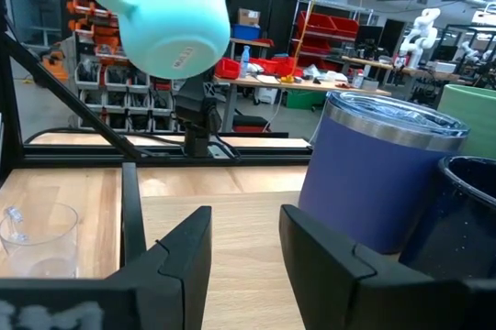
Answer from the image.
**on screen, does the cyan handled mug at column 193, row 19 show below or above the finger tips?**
above

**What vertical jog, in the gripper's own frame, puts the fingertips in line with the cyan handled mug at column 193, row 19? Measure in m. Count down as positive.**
-0.080

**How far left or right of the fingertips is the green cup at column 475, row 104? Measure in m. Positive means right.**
0.202

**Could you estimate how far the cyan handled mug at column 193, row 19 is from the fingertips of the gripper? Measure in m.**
0.165

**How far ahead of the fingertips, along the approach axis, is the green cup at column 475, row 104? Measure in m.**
0.148

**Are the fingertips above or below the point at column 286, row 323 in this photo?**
above

